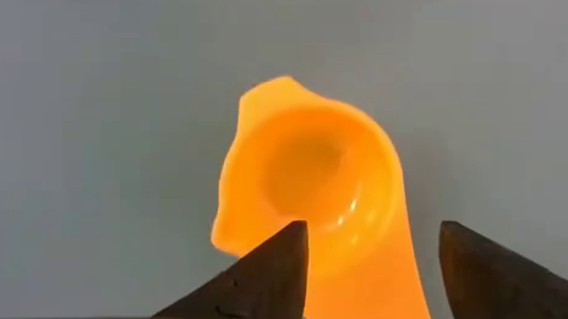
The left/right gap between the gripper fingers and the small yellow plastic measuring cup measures 1.8 cm to the left.
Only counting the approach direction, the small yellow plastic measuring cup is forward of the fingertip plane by 1.7 cm.
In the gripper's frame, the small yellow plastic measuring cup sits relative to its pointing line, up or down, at 1.6 cm up.
